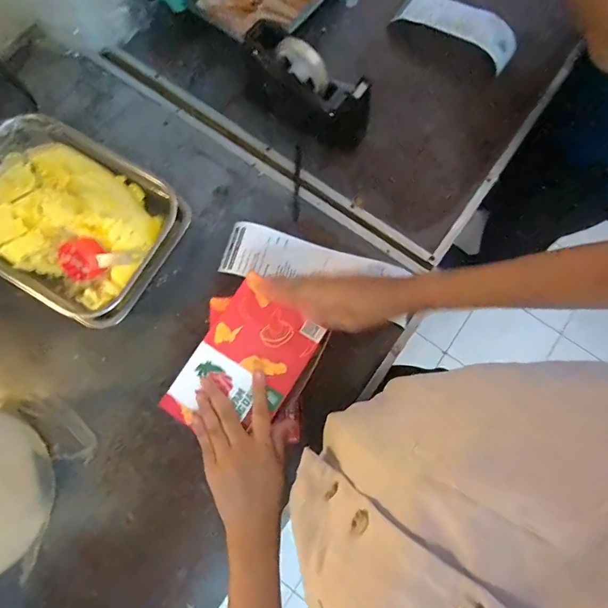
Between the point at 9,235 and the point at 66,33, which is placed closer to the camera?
the point at 9,235

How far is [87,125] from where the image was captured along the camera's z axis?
2.009 feet

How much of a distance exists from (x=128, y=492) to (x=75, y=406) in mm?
135

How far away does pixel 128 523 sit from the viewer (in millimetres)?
489

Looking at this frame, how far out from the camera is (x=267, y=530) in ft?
1.120

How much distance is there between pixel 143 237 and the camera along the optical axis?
1.653 feet

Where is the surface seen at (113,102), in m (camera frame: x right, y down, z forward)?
(-0.307, -0.324, 0.614)

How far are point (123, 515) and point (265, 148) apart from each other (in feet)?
1.810

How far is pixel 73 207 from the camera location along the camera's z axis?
19.24 inches

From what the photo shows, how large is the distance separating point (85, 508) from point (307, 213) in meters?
0.498

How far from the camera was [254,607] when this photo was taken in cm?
30.3

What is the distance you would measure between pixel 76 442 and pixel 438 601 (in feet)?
1.632

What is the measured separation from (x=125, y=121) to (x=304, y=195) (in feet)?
1.026

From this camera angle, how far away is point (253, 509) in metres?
0.347

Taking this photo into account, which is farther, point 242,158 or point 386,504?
point 242,158

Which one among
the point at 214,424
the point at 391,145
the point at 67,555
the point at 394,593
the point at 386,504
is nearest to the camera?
the point at 394,593

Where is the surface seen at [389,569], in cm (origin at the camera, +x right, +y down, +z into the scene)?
(4.1, 12.6, 18.1)

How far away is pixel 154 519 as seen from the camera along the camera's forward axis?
48.9 centimetres

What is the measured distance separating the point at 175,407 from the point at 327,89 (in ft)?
1.510

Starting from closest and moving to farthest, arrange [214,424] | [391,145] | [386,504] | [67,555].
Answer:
1. [386,504]
2. [214,424]
3. [67,555]
4. [391,145]

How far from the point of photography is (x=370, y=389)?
0.521m

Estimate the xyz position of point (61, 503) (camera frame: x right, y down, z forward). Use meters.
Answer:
(-0.309, 0.255, 0.487)

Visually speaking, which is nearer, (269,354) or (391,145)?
(269,354)
